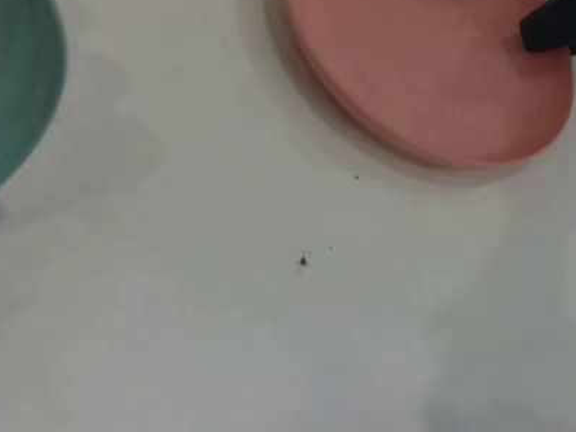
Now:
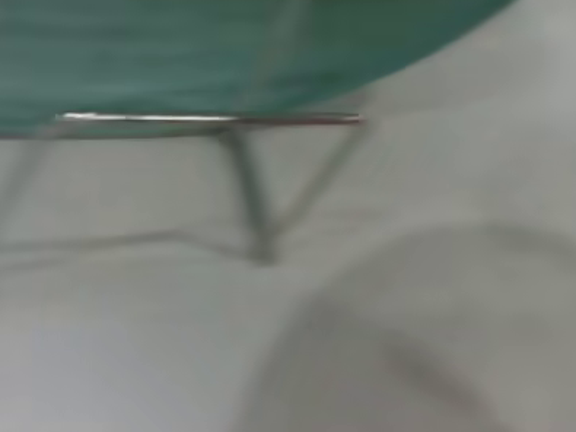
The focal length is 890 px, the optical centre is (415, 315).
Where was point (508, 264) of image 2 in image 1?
[118, 401]
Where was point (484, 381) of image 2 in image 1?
out of view
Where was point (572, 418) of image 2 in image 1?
out of view
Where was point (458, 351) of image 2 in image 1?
out of view
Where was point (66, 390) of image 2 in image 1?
out of view
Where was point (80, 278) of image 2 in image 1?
out of view
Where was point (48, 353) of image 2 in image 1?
out of view
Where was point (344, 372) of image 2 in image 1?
out of view
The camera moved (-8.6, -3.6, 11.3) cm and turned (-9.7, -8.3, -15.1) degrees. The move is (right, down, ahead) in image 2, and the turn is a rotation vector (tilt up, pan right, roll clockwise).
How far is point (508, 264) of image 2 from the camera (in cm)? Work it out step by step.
In image 1: (118, 401)
Lens distortion: small
Corrected for the turn = (118, 401) rotated by (9.7, 8.3, 15.1) degrees = (261, 190)
Disparity in x = 261 − 508 = -247 px
Pixels from centre = 261 − 415 = -154 px
Depth = (focal length × move right − pixels from centre × move ahead) ÷ disparity = (890 × (-8.6) − (-154) × 11.3) ÷ (-247) = (-7654 − (-1740.2)) ÷ (-247) = -5913.8 ÷ (-247) = 23.9 cm
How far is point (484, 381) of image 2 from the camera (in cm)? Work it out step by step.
In image 1: out of view, so can't triangulate
Depth by eye ≈ 23.9 cm
